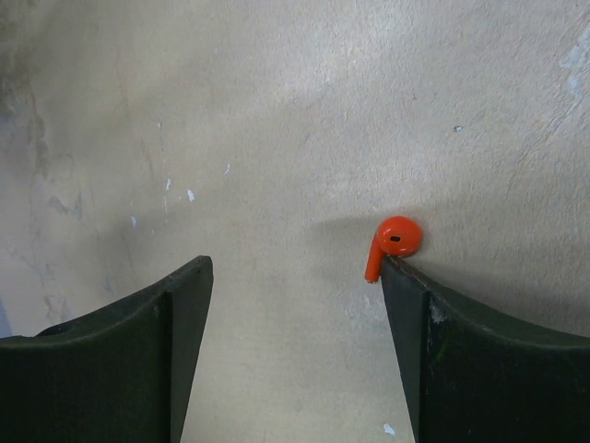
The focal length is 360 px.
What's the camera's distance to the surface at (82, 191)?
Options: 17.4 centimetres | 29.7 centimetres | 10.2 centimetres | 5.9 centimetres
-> 29.7 centimetres
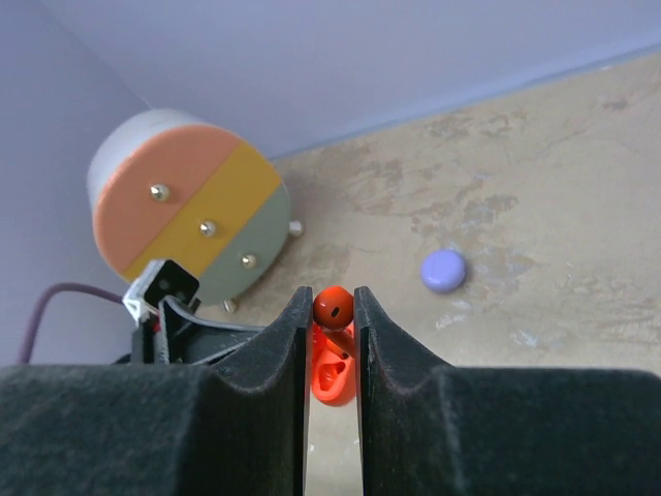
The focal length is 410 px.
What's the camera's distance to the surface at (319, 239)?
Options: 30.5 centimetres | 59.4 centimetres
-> 59.4 centimetres
